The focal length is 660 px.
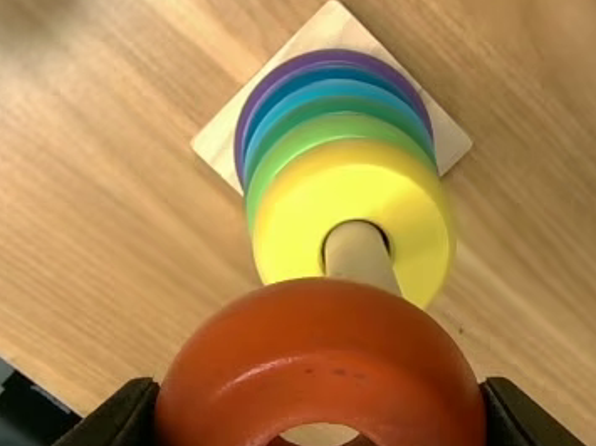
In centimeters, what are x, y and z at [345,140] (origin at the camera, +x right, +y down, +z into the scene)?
(1.1, -2.0, 15.6)

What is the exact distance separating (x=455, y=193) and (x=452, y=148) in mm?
33

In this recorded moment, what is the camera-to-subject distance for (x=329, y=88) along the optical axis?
0.675ft

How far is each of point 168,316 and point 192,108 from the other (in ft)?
0.324

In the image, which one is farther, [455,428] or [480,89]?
[480,89]

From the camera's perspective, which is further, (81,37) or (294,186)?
(81,37)

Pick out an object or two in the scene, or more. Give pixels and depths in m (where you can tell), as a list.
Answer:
- peg (360, 257): 0.137 m
- yellow ring (298, 225)
- orange ring (314, 337)

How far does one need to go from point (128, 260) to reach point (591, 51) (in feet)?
0.740

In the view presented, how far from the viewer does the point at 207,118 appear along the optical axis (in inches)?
11.07

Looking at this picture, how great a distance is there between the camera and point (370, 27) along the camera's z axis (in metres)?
0.270

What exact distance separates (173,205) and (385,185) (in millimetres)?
164

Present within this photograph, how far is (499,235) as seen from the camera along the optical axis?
0.984 feet

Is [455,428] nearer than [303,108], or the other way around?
[455,428]

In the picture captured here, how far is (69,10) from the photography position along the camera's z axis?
10.49 inches

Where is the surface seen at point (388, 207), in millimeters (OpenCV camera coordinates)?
(21, -4, 149)

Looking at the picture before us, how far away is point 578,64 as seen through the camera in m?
0.275

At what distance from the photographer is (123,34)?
27.0 centimetres

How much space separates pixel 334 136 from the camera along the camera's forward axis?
0.159 meters
